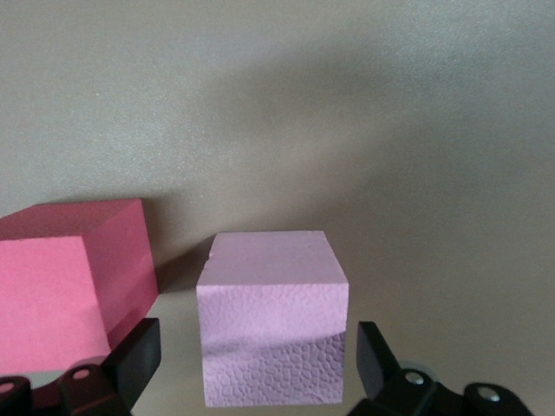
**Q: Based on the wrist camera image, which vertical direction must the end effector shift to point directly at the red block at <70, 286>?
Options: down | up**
up

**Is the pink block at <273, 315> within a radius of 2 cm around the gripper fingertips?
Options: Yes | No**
No

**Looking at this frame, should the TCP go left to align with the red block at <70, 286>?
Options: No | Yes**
Yes

